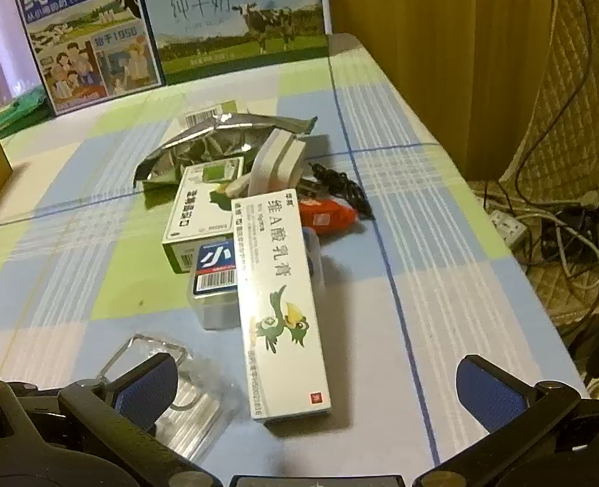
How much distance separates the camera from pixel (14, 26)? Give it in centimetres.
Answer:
It's roughly 131.4 centimetres from the lens.
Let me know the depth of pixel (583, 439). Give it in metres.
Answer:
It's about 0.072 metres away.
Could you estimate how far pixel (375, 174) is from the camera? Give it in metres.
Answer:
It's roughly 0.393 metres from the lens.
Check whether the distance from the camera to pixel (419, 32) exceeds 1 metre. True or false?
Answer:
false
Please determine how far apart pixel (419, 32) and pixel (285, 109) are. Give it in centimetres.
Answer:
That's roughly 44.4 centimetres.
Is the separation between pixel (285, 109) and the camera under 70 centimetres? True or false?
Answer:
true
